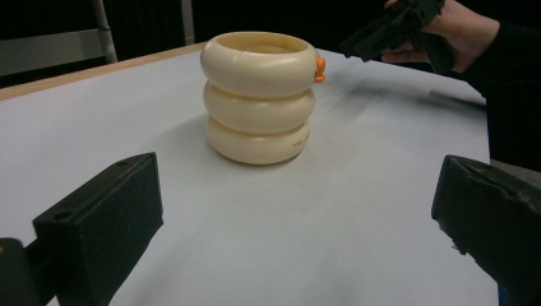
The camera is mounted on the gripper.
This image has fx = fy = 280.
Give me the range from the camera to the holder @ (258, 96). Give it in cm.
Answer:
21.4 cm
depth of the surface at (343, 196)
Give it in cm.
Answer:
23.2 cm
Camera-wise, the surface at (171, 92) or the surface at (282, 59), which is closer?
Answer:
the surface at (282, 59)
Estimate the true distance between the holder @ (258, 96) and the surface at (250, 172). Give it in cm.
Answer:
7.2 cm
If I'm looking through this camera, how far away is the surface at (70, 119), in cm?
Answer:
30.6 cm
Find the distance between the surface at (171, 92) and the surface at (277, 221). Give it in cm.
Answer:
26.2 cm
How much distance lies between the surface at (70, 119) and the surface at (282, 59), point to point, in cm?
Answer:
25.4 cm
Who's closer to the camera, the surface at (250, 172) or the surface at (370, 218)?
Answer:
the surface at (370, 218)
